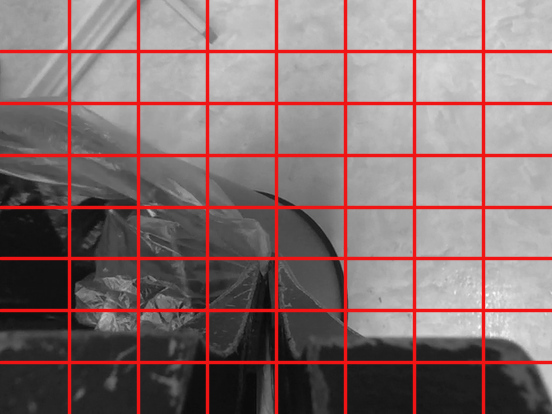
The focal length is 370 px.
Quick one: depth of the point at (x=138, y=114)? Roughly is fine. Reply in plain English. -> I'd say 47 cm.
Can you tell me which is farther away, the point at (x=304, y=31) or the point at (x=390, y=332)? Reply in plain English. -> Farther: the point at (x=304, y=31)
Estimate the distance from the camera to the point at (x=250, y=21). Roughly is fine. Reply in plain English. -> Looks like 44 cm.
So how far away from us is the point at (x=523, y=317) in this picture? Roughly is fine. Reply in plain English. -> It's about 31 cm away.
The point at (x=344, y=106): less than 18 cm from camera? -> nope
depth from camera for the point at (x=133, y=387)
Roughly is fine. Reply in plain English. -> It's about 3 cm away.
